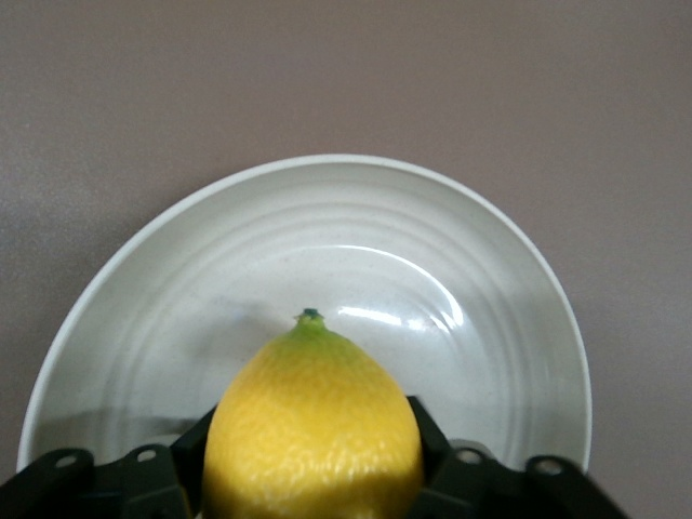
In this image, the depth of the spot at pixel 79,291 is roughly 5.5in.
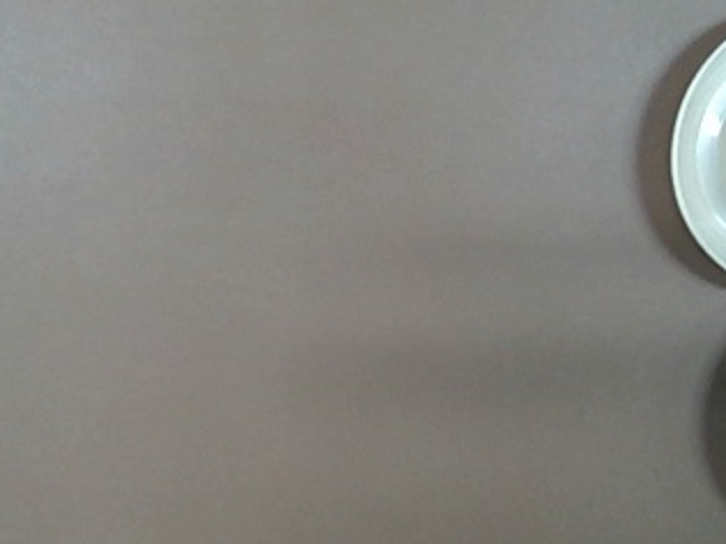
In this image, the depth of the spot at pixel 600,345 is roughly 25.8in.
